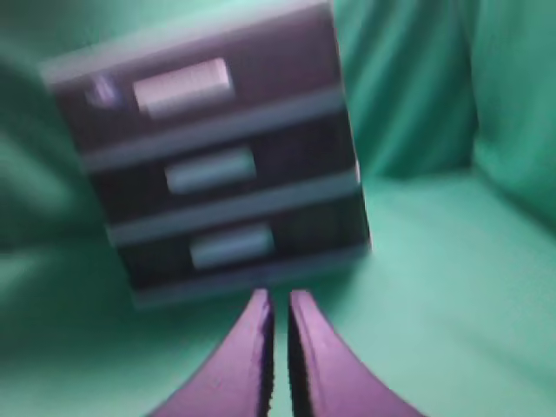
i need the depth for the drawer at (183, 87)
Report lengths in cm. about 46.9 centimetres
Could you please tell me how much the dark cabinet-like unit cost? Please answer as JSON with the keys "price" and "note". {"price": null, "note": "The price can't be told from the photo."}
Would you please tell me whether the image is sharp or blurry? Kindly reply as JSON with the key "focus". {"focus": "blurry"}
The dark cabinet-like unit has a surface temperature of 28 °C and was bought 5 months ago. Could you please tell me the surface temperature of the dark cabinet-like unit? The surface temperature of the dark cabinet-like unit is 28 °C.
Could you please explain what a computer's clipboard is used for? A clipboard temporarily holds copied or cut data so that it can be pasted elsewhere.
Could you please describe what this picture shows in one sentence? A dark cabinet-like unit with three stacked sections, each with a pale handle-like bar, stands tilted in view on a green surface with green behind it, while two purplish gripper fingers reach in from the bottom edge.
